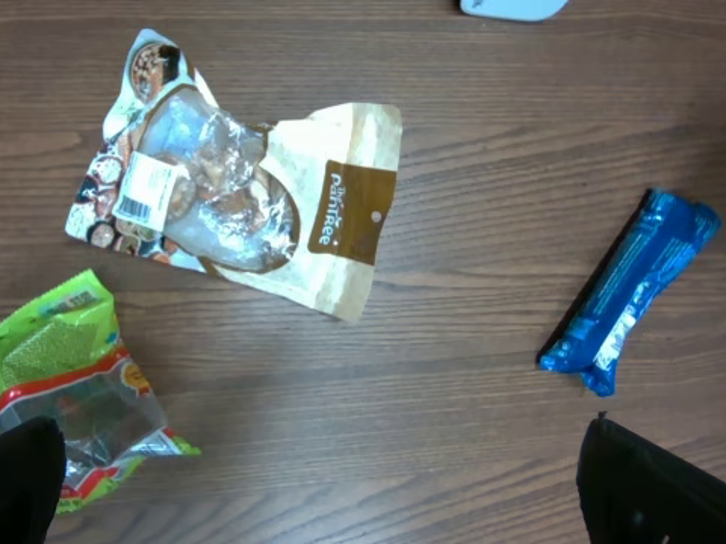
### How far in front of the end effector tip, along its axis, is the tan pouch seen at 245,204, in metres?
0.270

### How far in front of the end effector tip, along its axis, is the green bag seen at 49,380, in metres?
0.174

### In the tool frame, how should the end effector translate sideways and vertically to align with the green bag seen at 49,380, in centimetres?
left: 16.6 / down: 12.2

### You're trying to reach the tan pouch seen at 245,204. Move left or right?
left

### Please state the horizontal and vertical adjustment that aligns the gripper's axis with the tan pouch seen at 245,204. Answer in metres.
left: 0.050 / down: 0.039

